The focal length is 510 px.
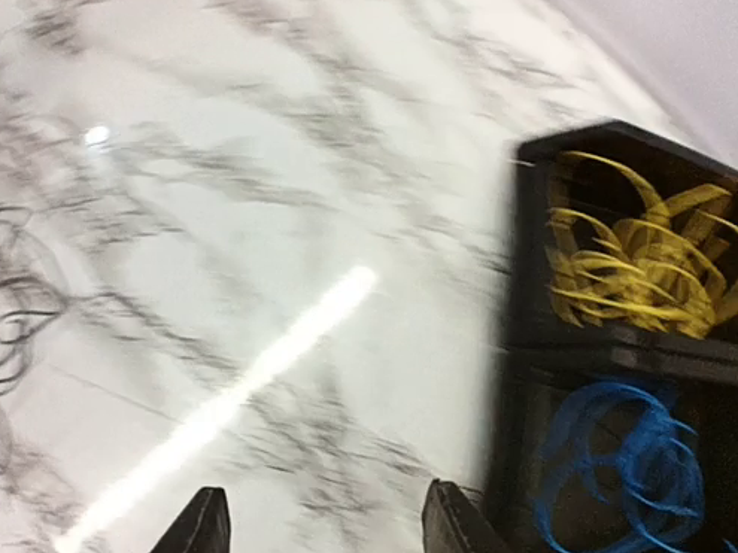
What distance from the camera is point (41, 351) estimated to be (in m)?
0.233

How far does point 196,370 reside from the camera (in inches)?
9.77

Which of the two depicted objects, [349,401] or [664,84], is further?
[664,84]

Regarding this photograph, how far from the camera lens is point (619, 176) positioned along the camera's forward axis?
0.280m

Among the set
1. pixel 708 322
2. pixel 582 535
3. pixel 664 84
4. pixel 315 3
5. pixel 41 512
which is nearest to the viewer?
pixel 41 512

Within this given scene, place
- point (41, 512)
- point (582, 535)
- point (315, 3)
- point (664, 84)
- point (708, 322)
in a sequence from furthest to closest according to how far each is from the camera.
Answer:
point (664, 84)
point (315, 3)
point (708, 322)
point (582, 535)
point (41, 512)

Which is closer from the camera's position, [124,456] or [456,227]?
[124,456]

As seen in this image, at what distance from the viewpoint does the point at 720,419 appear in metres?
0.269

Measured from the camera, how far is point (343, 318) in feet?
0.888

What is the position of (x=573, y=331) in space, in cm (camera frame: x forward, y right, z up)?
(22.7, 9.5, -2.6)

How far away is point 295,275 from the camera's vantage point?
27.2 centimetres

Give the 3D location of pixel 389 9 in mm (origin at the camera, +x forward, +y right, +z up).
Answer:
(338, 18, 192)

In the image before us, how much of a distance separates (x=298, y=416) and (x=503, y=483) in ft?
0.349

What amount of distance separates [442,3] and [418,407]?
28.8cm

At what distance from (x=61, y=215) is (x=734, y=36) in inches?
19.09

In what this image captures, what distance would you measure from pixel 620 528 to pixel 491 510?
0.351 ft

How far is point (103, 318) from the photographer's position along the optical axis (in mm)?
245

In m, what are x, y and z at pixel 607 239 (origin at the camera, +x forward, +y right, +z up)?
(0.312, 0.156, 0.023)

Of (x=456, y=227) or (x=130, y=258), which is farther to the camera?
(x=456, y=227)

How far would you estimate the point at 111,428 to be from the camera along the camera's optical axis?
231mm

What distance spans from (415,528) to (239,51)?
303mm

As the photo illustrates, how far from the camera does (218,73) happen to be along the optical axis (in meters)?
0.297

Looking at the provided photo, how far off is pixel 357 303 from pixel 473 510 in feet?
0.637
